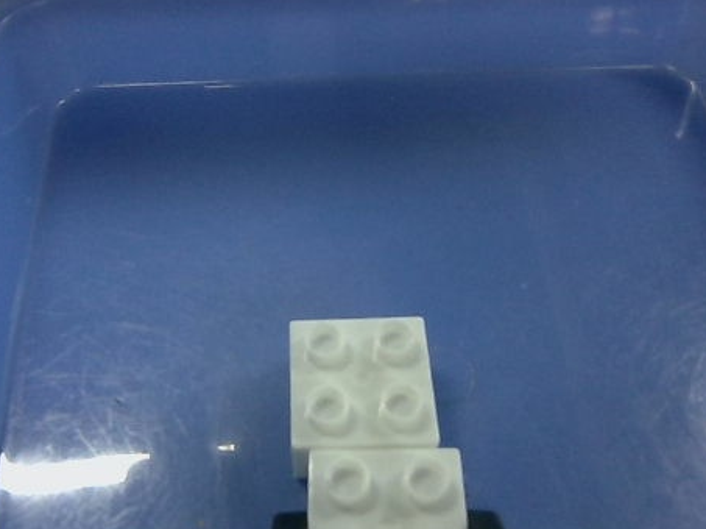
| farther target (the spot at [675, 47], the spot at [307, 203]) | The spot at [675, 47] |
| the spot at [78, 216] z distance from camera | 21 cm |
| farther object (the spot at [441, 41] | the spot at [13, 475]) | The spot at [441, 41] |
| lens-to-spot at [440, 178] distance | 22 cm |
